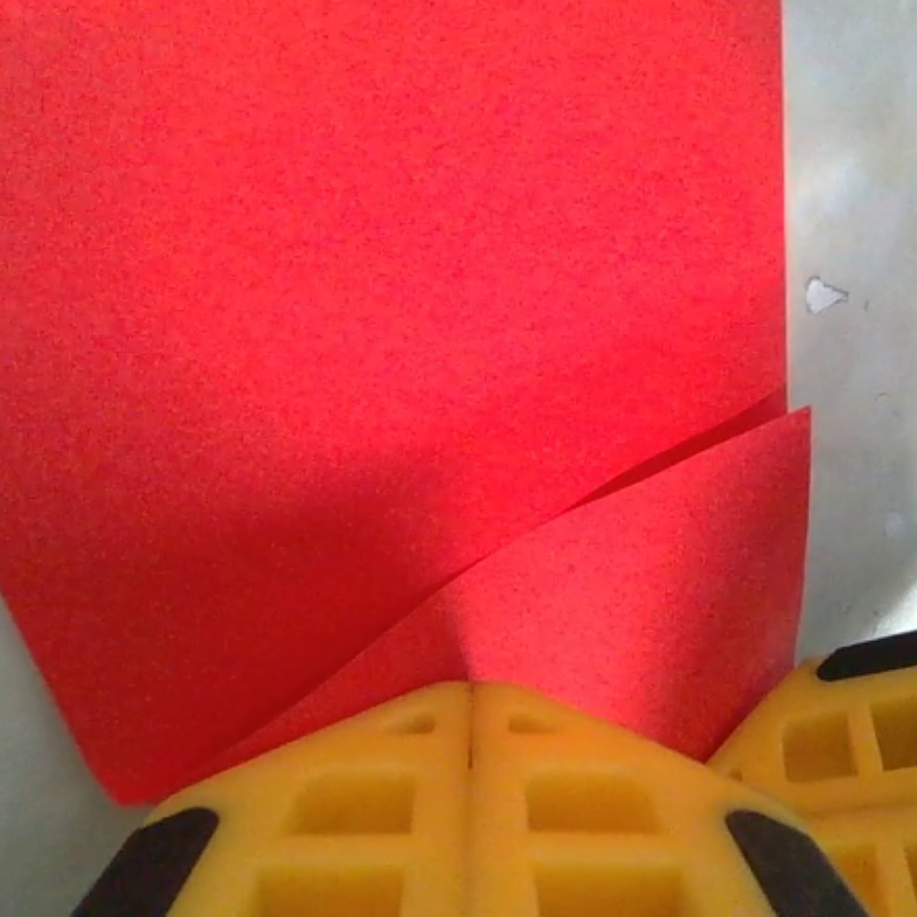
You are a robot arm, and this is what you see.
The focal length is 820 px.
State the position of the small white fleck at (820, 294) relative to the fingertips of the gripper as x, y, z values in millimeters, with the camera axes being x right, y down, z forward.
54, -54, 31
